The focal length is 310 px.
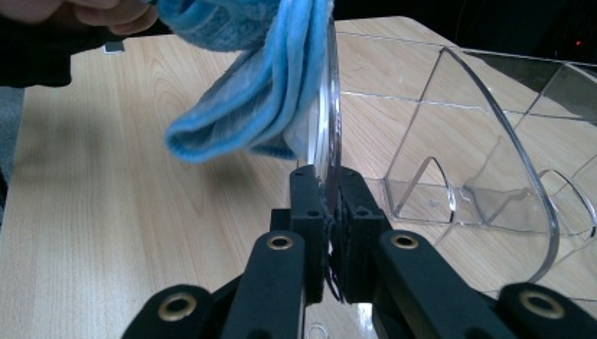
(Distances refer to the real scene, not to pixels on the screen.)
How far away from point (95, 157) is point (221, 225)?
12.9cm

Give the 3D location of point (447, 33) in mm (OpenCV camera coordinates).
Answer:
(669, -608, 1399)

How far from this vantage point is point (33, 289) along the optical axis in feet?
0.608

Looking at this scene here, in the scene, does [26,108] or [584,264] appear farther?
[26,108]

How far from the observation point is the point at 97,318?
0.585 ft

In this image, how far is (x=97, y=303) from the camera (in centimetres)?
18.3

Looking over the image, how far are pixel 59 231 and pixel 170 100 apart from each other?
0.167m

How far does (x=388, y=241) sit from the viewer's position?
6.9 centimetres

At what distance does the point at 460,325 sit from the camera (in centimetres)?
4.8

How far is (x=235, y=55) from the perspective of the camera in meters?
0.409

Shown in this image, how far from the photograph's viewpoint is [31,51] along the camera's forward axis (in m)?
0.173

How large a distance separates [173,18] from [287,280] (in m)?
0.142

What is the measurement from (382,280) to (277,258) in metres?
0.026

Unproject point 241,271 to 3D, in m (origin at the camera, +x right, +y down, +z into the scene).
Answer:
(-0.038, 0.068, 0.208)

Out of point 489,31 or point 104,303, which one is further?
point 489,31

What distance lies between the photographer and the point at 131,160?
0.265 m

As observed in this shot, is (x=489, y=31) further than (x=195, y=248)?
Yes
